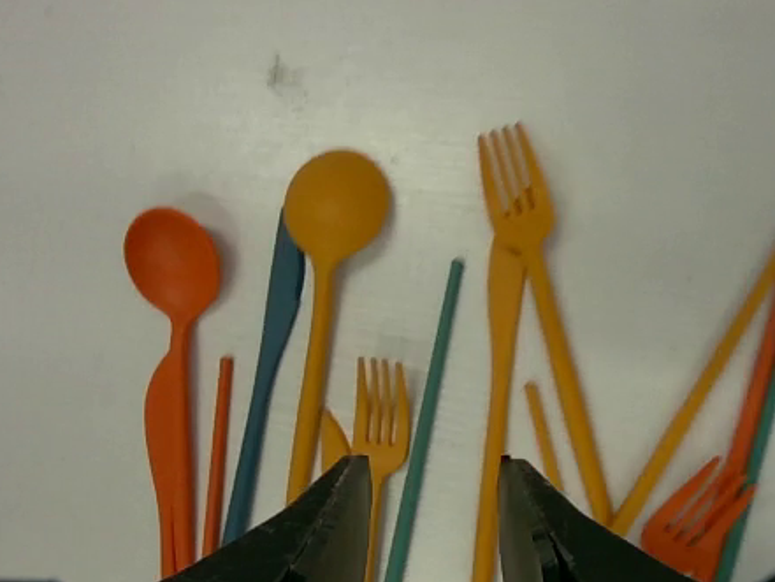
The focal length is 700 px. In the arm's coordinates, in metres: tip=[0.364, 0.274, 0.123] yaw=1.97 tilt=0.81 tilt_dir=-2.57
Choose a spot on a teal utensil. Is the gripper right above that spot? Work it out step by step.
Teal utensil: pixel (415, 466)
Where the gripper would land: (491, 411)
Gap right in the image ≈ -0.030 m
Gap up in the image ≈ -0.022 m
Image right, in the arm's axes = (cos(yaw), sin(yaw)) = (cos(1.97), sin(1.97)) = (-0.389, 0.921)
Image up, in the arm's axes = (-sin(yaw), cos(yaw)) = (-0.921, -0.389)
Move = gap right * image right + gap up * image up = -0.030 * (-0.389, 0.921) + (-0.022) * (-0.921, -0.389) = (0.032, -0.019) m
Target = tip + move = (0.364, 0.274) + (0.032, -0.019) = (0.396, 0.255) m
Distance to move = sqrt(0.032^2 + (-0.019)^2) = 0.037 m
Lined up (within 0.02 m)? 0.037 >= 0.02, so no
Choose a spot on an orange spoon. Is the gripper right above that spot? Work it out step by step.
Orange spoon: pixel (169, 250)
Where the gripper would land: (491, 411)
Gap right in the image ≈ -0.125 m
Gap up in the image ≈ 0.064 m
Image right, in the arm's axes = (cos(yaw), sin(yaw)) = (cos(1.97), sin(1.97)) = (-0.389, 0.921)
Image up, in the arm's axes = (-sin(yaw), cos(yaw)) = (-0.921, -0.389)
Move = gap right * image right + gap up * image up = -0.125 * (-0.389, 0.921) + 0.064 * (-0.921, -0.389) = (-0.010, -0.140) m
Target = tip + move = (0.364, 0.274) + (-0.010, -0.140) = (0.354, 0.134) m
Distance to move = sqrt((-0.010)^2 + (-0.140)^2) = 0.140 m
Lined up (within 0.02 m)? 0.140 >= 0.02, so no
